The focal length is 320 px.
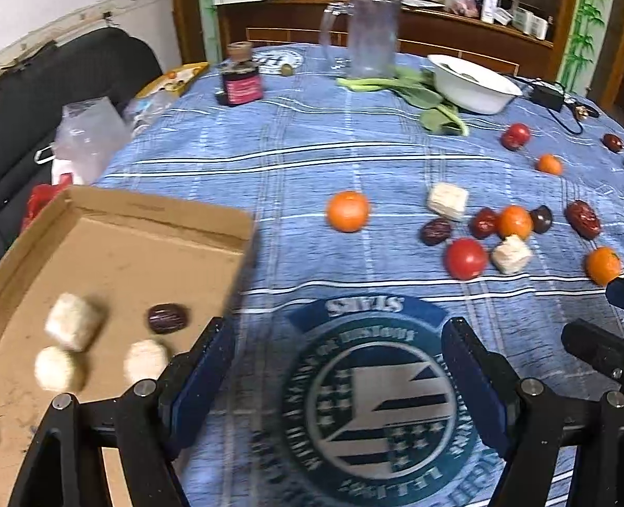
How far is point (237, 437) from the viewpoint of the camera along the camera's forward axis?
15.4 centimetres

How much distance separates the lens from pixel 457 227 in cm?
25.2

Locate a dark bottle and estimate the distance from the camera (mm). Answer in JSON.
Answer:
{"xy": [239, 78], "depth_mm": 377}

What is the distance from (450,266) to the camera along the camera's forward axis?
8.34 inches

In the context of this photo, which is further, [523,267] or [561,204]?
[561,204]

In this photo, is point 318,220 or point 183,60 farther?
point 183,60

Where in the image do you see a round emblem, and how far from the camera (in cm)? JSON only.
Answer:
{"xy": [370, 398], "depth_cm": 16.9}

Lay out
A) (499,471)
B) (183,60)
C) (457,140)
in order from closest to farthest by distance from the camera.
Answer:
(499,471) < (457,140) < (183,60)

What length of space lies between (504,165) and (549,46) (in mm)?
845

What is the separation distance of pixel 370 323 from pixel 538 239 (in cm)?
18.1

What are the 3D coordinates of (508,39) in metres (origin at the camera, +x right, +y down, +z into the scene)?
(0.585, -0.648, 0.674)

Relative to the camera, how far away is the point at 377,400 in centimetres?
16.8

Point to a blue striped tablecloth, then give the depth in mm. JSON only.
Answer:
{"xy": [287, 154], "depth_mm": 299}

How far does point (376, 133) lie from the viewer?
0.32m

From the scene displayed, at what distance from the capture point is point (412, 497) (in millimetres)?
128

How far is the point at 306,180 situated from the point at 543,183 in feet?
0.81

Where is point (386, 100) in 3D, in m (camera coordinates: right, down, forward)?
(0.104, -0.217, 0.410)

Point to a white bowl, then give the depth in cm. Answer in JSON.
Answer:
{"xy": [475, 83], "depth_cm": 33.1}

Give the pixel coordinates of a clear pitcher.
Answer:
[372,34]

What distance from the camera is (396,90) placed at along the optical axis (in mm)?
422

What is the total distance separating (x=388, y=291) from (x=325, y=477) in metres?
0.13

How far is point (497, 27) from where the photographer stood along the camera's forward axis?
2.166 ft
